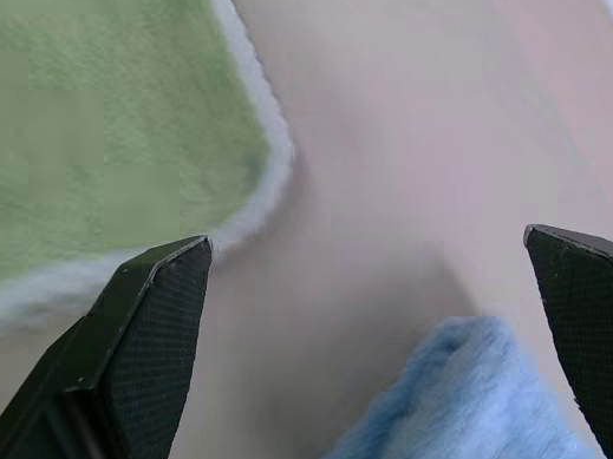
<question>How far does the camera sit from the spot at pixel 580,303? Answer in a sentence.</question>
<answer>The camera sees the spot at pixel 580,303 at a depth of 3.1 inches.</answer>
<question>Is the spot at pixel 214,83 less than 10 inches from the camera? (Y/N)</question>
<answer>Y</answer>
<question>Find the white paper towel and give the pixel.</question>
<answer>I can't find the white paper towel in this picture.</answer>
<question>how about the smaller light blue towel at 473,434, is it farther than 2 inches from the camera
(Y/N)</question>
<answer>Y</answer>
